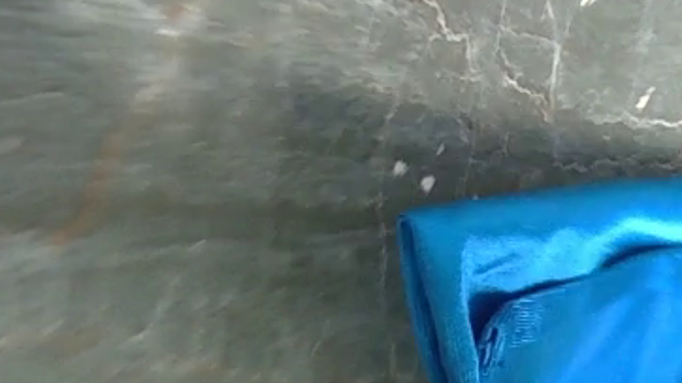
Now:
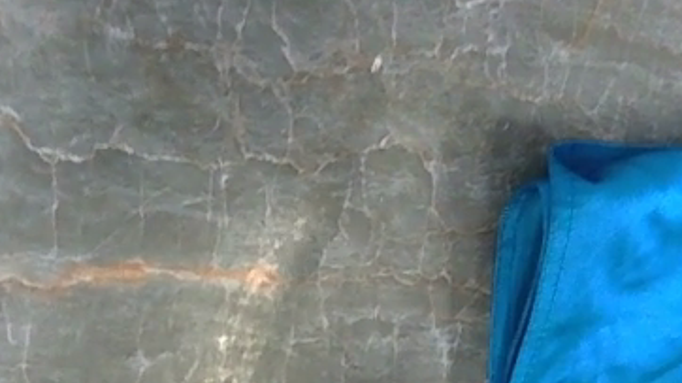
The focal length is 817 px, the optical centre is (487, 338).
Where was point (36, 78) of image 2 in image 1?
out of view
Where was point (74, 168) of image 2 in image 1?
out of view
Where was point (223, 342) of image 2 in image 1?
out of view
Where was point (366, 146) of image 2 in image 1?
out of view
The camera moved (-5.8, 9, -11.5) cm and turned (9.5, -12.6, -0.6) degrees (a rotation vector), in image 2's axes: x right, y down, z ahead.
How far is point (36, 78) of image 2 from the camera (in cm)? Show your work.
Match in image 1: out of view, so can't triangulate
Estimated depth: about 18.0 cm
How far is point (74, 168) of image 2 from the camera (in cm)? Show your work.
Match in image 1: out of view, so can't triangulate
Estimated depth: about 19.0 cm
